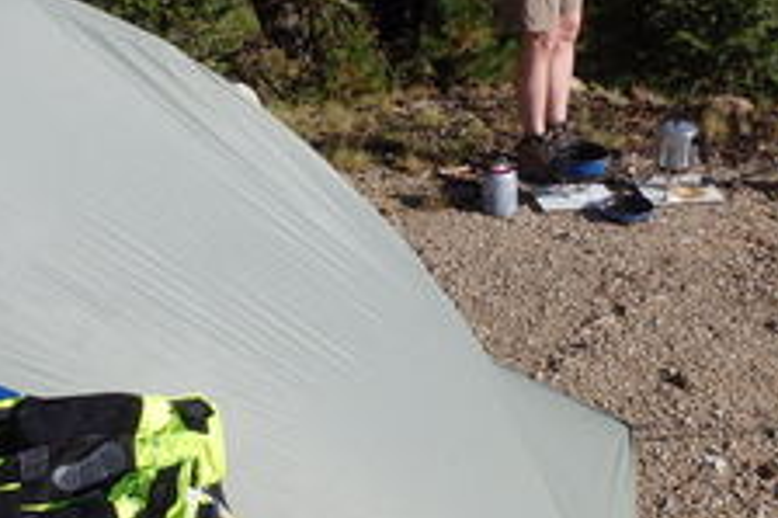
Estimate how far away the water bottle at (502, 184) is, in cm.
576.6
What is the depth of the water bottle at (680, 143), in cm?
628.1
